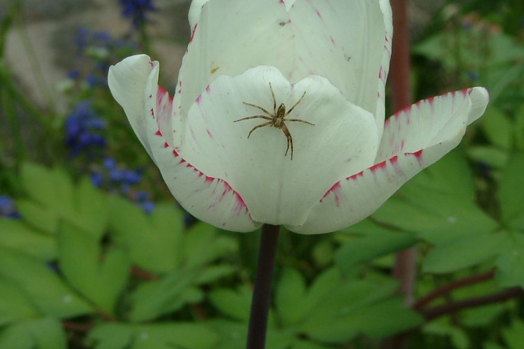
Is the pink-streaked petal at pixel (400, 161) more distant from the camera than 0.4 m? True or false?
False.
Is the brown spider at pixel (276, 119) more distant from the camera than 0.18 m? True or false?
True.
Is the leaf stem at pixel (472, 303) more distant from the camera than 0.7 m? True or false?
False.
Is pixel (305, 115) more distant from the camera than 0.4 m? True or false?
False.
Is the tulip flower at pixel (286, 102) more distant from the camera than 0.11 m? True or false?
True.
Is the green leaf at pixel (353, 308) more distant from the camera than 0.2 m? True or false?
True.
